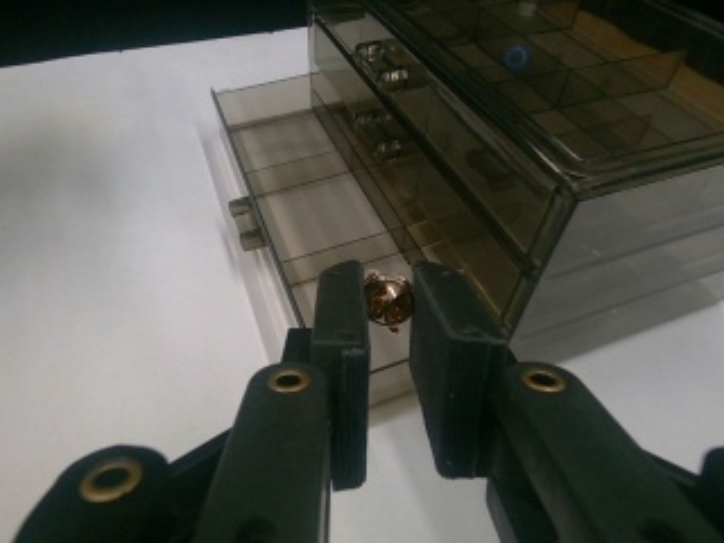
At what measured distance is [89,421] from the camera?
0.192m

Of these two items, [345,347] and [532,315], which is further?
[532,315]

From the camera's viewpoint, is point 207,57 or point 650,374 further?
point 207,57

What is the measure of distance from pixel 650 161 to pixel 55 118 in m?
0.366

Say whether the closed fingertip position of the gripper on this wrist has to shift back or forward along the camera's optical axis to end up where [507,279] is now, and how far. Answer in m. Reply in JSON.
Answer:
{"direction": "forward", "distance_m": 0.061}

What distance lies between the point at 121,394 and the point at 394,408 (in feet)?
0.376

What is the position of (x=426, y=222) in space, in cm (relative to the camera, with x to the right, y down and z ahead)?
(2.9, -2.2, 22.4)

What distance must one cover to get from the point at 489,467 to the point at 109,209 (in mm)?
269

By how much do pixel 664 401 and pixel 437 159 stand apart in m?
0.139

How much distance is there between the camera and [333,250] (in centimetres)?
26.0

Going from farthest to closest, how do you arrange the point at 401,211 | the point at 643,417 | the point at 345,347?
the point at 401,211 > the point at 643,417 > the point at 345,347

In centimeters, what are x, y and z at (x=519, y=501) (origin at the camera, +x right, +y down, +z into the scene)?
(2.2, 3.2, 6.9)

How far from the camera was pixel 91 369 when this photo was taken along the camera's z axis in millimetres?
208

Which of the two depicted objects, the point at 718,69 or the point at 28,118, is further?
the point at 28,118

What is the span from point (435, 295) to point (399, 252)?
0.175 m

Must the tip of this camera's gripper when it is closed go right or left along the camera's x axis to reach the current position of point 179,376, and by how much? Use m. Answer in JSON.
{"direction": "left", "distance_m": 0.081}

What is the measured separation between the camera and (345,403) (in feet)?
0.239

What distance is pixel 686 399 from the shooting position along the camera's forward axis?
21.3cm

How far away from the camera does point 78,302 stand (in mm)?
231

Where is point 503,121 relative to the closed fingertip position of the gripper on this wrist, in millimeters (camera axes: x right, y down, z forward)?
(42, -54, 45)

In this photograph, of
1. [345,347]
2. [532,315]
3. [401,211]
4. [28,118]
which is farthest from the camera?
[28,118]

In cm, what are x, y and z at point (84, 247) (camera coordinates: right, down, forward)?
(-14.9, -1.3, 25.6)

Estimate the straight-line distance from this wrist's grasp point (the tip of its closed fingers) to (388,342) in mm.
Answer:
116

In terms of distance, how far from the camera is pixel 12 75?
1.226 feet

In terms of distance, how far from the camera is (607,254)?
0.165m

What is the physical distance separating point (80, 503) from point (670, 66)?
276mm

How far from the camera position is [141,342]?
0.717 feet
